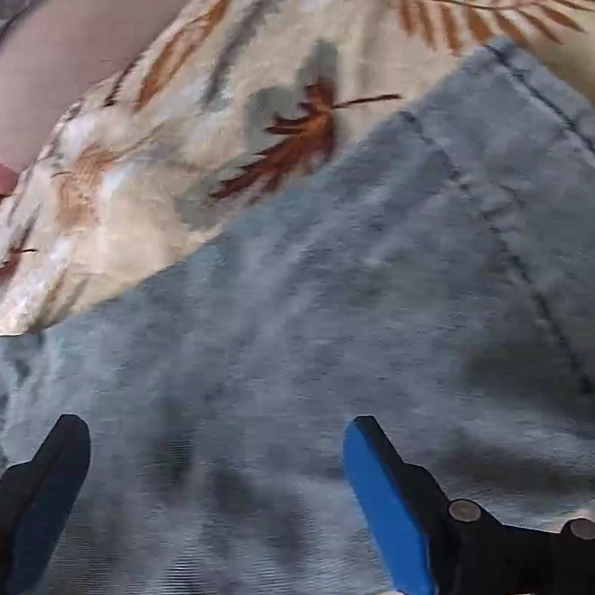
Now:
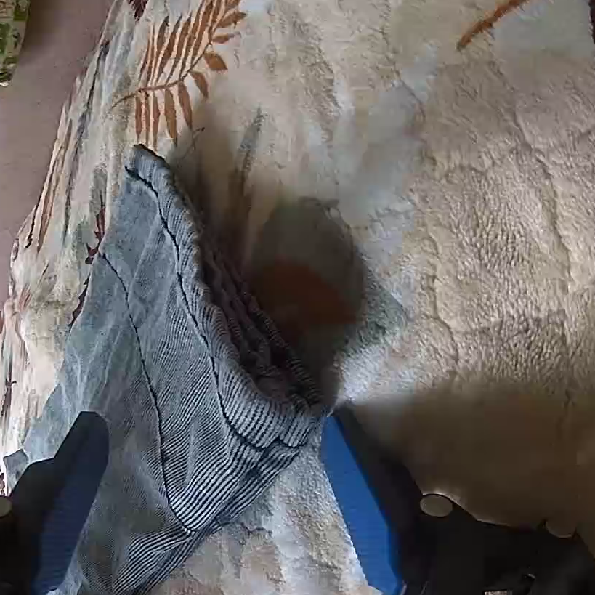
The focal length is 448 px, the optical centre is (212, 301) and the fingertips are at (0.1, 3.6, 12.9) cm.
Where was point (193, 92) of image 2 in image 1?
[525, 28]
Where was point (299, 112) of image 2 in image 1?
out of view
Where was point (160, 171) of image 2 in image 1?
[548, 72]
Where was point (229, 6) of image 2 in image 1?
out of view
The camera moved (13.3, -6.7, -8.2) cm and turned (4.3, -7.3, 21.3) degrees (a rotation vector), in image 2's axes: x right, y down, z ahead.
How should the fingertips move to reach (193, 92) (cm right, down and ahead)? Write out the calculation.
Match in image 1: (525, 28)
Lens distortion: too large to triangulate
Estimated depth ≈ 23.1 cm
Right of the camera ≈ -1.1 cm
Down from the camera ≈ -11.7 cm
Offset = (right, down, depth) - fingertips = (-1.1, -11.7, 23.1) - (0.1, 3.6, 12.9) = (-1.2, -15.3, 10.2) cm
Between the fingers? no
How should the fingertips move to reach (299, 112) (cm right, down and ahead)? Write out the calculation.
Match in image 1: out of view, so can't triangulate
Estimated depth ≈ 14.5 cm
Right of the camera ≈ 3.1 cm
Down from the camera ≈ -6.6 cm
Offset = (right, down, depth) - fingertips = (3.1, -6.6, 14.5) - (0.1, 3.6, 12.9) = (3.0, -10.2, 1.6) cm
Between the fingers? no
